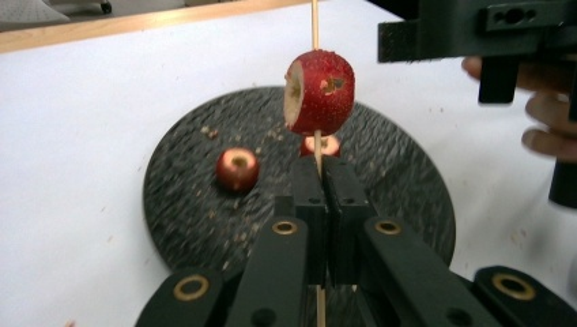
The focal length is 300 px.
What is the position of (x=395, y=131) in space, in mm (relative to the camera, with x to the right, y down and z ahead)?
(92, -28, 255)

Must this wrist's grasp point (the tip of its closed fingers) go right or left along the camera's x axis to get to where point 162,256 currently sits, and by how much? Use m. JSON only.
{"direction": "left", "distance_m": 0.075}

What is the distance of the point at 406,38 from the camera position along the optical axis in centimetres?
17.9

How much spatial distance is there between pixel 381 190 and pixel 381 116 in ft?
0.255

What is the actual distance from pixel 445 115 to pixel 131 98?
1.056 feet

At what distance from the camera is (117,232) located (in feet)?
0.598

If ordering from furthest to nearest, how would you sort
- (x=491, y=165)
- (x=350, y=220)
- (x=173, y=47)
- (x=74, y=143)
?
(x=173, y=47) → (x=491, y=165) → (x=74, y=143) → (x=350, y=220)

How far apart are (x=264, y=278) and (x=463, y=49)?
0.108 meters

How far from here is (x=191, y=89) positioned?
29.2 centimetres

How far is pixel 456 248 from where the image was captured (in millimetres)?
208

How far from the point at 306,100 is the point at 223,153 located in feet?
0.408

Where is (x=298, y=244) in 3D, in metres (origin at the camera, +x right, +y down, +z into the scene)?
(0.002, 0.017, 0.063)

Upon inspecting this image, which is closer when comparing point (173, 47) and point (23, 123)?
point (23, 123)

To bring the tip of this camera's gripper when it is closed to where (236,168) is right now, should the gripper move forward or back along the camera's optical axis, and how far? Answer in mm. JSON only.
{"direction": "forward", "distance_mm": 81}

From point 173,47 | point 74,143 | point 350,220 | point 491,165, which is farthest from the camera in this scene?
point 173,47

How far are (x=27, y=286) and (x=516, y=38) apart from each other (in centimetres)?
25.2

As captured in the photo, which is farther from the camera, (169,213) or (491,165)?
(491,165)

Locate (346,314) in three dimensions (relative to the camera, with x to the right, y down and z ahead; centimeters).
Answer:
(2.8, 7.4, 14.5)

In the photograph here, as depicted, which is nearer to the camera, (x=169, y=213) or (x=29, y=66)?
(x=169, y=213)

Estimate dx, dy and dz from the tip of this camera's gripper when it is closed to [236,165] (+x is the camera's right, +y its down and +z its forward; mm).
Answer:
(-45, -6, 88)

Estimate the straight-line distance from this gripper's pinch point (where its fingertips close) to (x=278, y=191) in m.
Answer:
0.098

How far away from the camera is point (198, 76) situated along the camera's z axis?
308 mm

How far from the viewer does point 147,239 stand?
0.182 metres

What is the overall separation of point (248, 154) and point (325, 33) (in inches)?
11.74

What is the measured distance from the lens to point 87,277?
0.532 feet

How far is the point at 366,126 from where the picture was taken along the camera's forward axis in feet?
0.857

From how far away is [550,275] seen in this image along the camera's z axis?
7.96 inches
